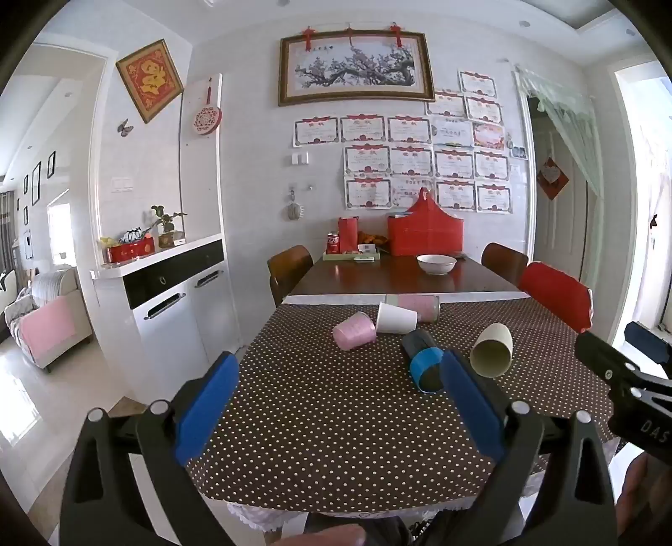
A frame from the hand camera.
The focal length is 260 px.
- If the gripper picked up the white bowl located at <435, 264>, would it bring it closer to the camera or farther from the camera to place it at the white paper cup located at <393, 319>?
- Closer.
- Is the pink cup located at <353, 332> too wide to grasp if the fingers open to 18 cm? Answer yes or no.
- No.
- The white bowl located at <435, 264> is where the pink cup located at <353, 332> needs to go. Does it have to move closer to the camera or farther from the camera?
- Farther.
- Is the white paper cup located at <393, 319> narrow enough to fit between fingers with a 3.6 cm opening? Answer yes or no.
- No.
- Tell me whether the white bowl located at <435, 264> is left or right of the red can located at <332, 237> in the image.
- Right.
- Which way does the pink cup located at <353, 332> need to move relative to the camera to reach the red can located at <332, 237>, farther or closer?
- Farther.
